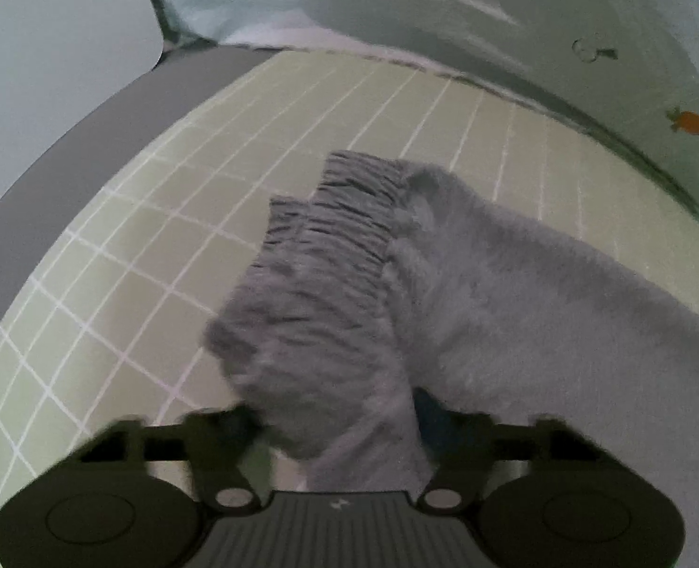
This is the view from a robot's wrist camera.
Camera distance of the point at (x=110, y=236) (cm)? Tell me briefly.
Answer: Around 20 cm.
How far off is the point at (x=84, y=336) from whoever took this picture (cm)? Tell me briefly.
Answer: Maybe 16 cm.
does the point at (x=447, y=385) sit closer to the lens than the point at (x=461, y=133) does
Answer yes or no.
Answer: Yes.
Checking: how far is the point at (x=448, y=14) from my camera right now (cm)? Tell me briefly.
Answer: The depth is 29 cm.
In this photo, does the point at (x=125, y=288) lie less than 10 cm from the point the shot was taken from? Answer yes or no.
Answer: No.
I'd like the distance from the camera to the point at (x=617, y=155). Measure in cm. Tell me briefly.
Answer: Approximately 30 cm.
how far apart the point at (x=84, y=336) and the point at (x=461, y=133)
Measure in cm. Tell me briefly.
Answer: Best guess: 32 cm.
